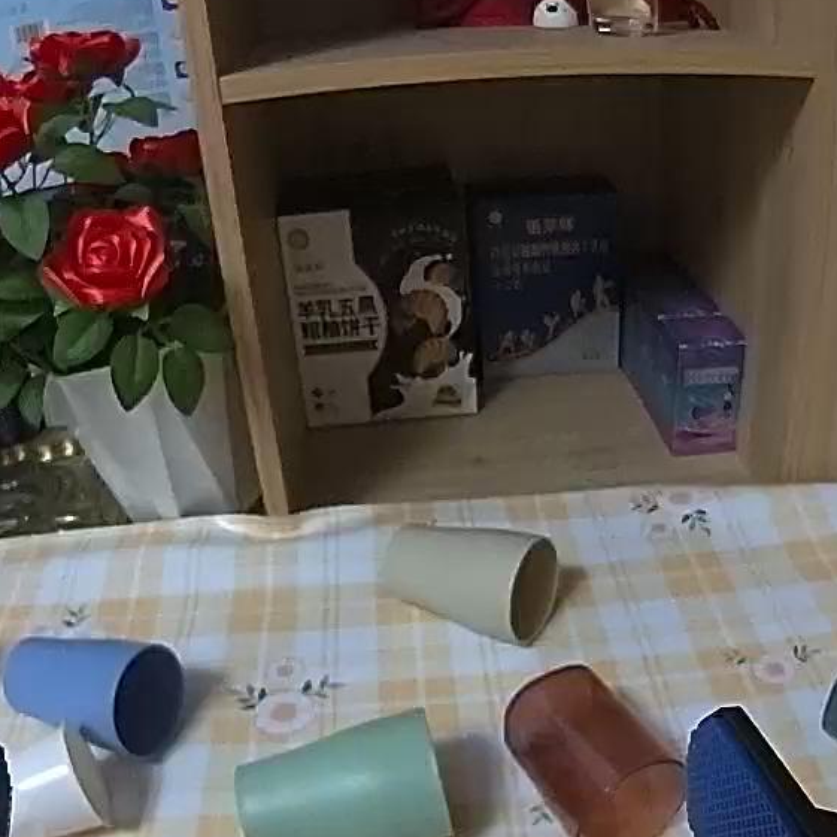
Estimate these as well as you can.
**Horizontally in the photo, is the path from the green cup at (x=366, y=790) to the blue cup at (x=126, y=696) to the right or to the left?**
left

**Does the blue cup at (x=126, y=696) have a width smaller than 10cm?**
Yes

